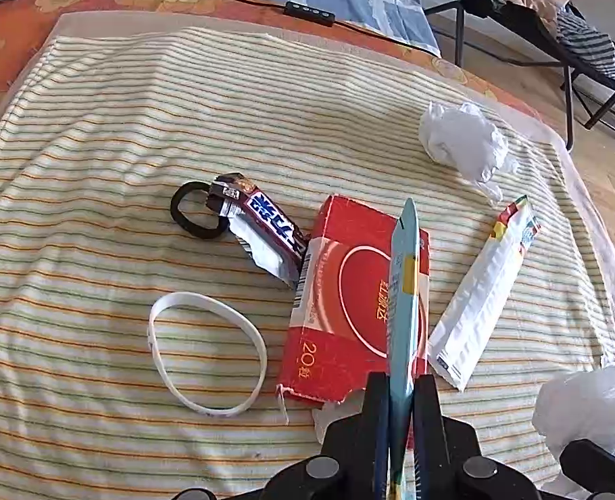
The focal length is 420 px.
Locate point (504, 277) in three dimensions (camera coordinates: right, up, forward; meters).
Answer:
(0.152, -0.021, 0.298)

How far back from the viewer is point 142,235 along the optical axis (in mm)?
243

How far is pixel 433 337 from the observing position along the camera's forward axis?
250 millimetres

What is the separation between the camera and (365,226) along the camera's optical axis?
26.8cm

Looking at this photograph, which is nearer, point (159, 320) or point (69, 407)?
point (69, 407)

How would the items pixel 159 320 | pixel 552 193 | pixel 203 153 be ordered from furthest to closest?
pixel 552 193, pixel 203 153, pixel 159 320

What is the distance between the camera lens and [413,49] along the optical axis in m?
0.548

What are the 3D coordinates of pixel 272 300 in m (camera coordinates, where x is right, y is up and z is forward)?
(-0.021, -0.029, 0.245)

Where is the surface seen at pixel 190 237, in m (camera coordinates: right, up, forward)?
(-0.073, 0.009, 0.252)

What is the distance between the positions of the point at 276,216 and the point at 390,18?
561 mm

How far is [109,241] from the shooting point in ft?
0.766

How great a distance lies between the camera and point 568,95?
1.214m

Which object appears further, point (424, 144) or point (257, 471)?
point (424, 144)

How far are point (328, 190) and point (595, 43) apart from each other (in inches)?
39.20

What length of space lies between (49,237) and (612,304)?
1.673 ft

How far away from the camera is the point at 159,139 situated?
28.6 cm

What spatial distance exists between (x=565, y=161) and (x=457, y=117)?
0.295 m

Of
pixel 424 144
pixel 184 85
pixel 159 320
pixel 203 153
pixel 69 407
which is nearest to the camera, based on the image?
pixel 69 407

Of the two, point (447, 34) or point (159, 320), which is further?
point (447, 34)

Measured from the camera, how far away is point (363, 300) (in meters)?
0.236

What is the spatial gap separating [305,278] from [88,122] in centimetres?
20.8

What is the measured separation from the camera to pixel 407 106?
400 mm

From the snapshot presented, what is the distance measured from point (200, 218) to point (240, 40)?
0.215 meters
